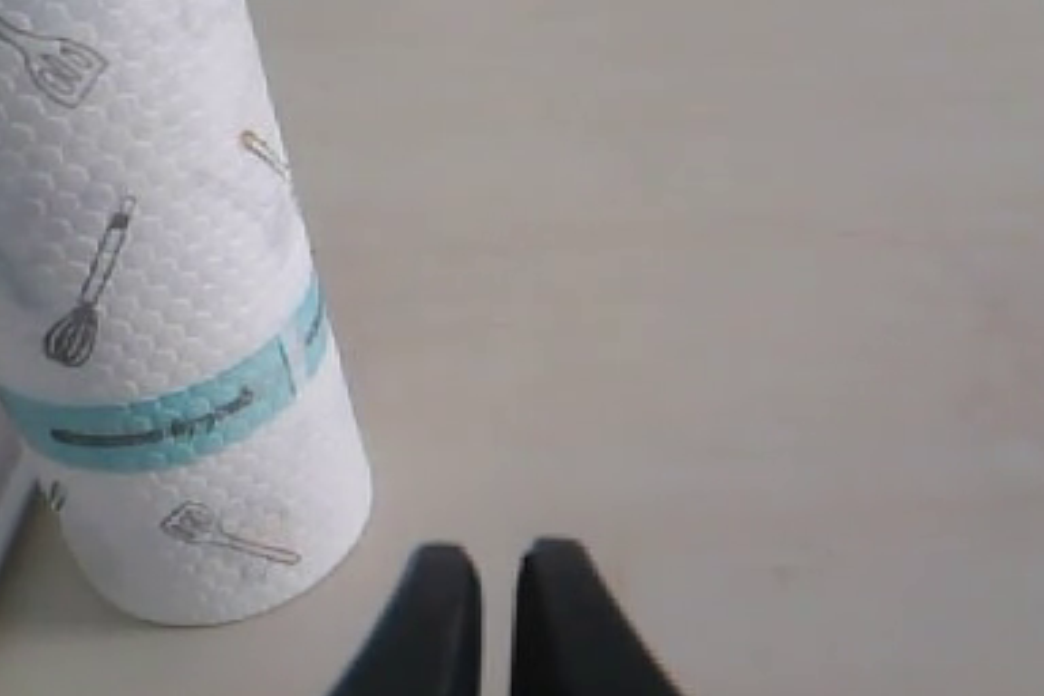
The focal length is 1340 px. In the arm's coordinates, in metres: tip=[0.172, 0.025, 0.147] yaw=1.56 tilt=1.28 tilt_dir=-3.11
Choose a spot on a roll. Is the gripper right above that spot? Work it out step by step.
Roll: pixel (77, 134)
Spot straight below the gripper: below the image
Error right in the image: about -0.086 m
Error up in the image: about 0.146 m
Image right, in the arm's axes = (cos(yaw), sin(yaw)) = (cos(1.56), sin(1.56)) = (0.011, 1.000)
Image up, in the arm's axes = (-sin(yaw), cos(yaw)) = (-1.000, 0.011)
Move = error right * image right + error up * image up = -0.086 * (0.011, 1.000) + 0.146 * (-1.000, 0.011) = (-0.147, -0.084) m
Goal = tip + move = (0.172, 0.025) + (-0.147, -0.084) = (0.025, -0.059) m
Distance to move = sqrt((-0.147)^2 + (-0.084)^2) = 0.169 m
Lined up (within 0.02 m)? 0.169 >= 0.02, so no
